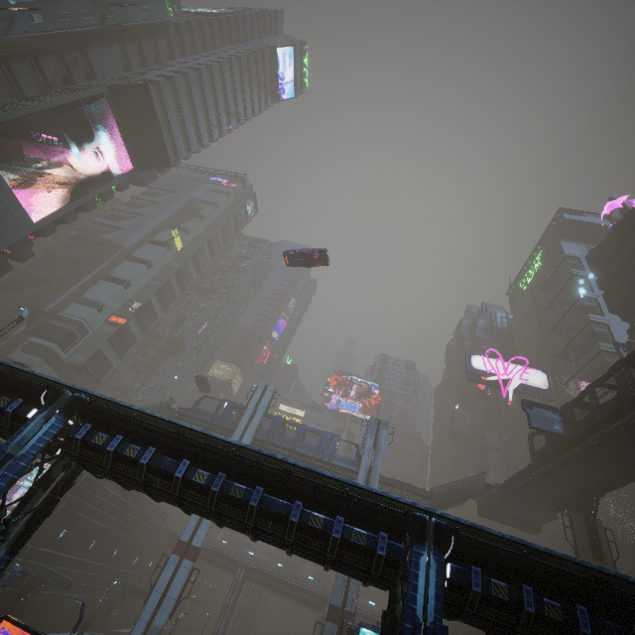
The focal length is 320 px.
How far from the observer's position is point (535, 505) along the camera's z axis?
31188 millimetres

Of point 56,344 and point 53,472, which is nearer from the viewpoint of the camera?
point 53,472

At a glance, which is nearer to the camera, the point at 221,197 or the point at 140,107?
the point at 140,107

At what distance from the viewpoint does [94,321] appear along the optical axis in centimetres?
5075

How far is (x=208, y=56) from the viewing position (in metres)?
50.4

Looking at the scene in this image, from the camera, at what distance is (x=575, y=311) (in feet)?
177

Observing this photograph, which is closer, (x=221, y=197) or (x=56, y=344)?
(x=56, y=344)

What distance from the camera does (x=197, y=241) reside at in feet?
227

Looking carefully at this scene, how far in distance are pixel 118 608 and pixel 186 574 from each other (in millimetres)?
27692

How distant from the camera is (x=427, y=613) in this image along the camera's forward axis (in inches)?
328

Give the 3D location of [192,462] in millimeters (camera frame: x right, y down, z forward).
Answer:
(-4308, 5029, 10984)

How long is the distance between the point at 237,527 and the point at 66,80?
4691cm

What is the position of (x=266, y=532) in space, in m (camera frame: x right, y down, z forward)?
(-1.61, 6.77, 10.01)

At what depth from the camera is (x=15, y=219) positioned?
97.5 feet

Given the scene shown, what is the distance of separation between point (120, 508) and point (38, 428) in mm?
34491

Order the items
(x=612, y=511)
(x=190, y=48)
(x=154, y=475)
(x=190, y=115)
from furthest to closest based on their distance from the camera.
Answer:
1. (x=190, y=48)
2. (x=190, y=115)
3. (x=612, y=511)
4. (x=154, y=475)

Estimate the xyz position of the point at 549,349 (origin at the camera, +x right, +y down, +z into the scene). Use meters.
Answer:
(42.30, 5.89, 57.97)

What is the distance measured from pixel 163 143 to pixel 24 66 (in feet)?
43.8

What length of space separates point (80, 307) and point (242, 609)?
6029 centimetres

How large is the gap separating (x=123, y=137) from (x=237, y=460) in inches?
1719

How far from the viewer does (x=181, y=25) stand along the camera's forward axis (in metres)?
46.1

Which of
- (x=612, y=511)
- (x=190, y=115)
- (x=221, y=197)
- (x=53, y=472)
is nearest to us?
(x=53, y=472)

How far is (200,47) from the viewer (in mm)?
50875
